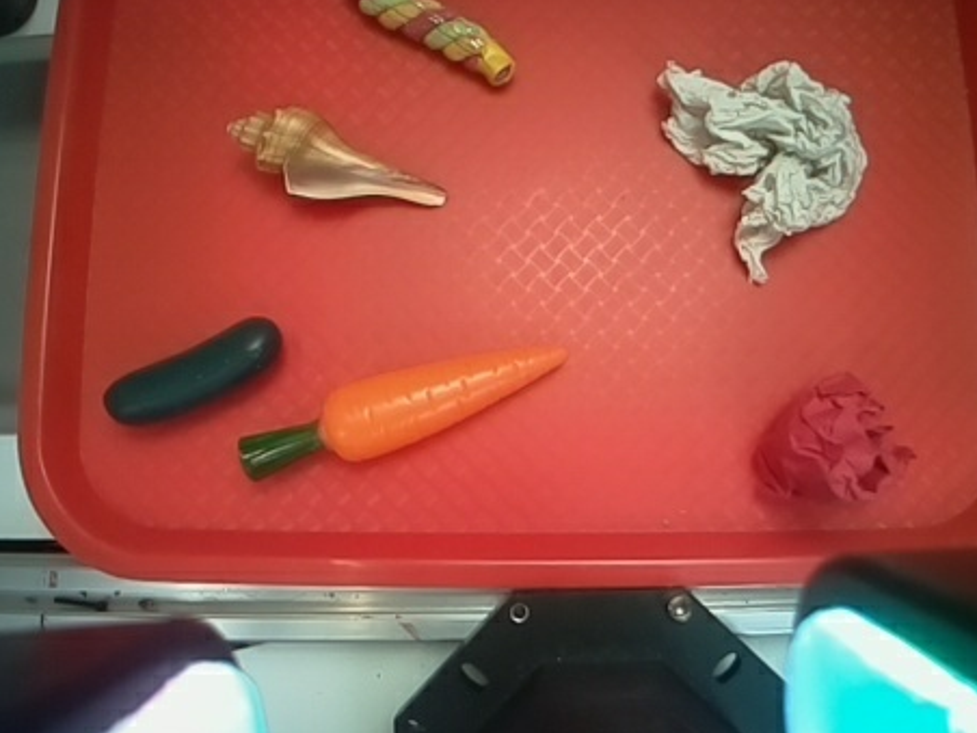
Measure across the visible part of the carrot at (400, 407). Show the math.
Real span ≈ 12.7 cm
Endpoints: (242, 460), (564, 353)
Apparent span = √((564 − 242)² + (460 − 353)²) = 339 px
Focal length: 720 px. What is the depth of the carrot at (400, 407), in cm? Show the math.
Distance from the camera = focal length × real span / apparent span = 720 × 12.7 / 339 = 27.0 cm
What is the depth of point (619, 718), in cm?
21.2
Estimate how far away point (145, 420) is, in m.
0.274
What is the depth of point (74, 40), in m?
0.281
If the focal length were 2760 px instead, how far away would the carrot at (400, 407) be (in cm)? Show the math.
Distance from the camera = focal length × real span / apparent span = 2760 × 12.7 / 339 = 103.4 cm
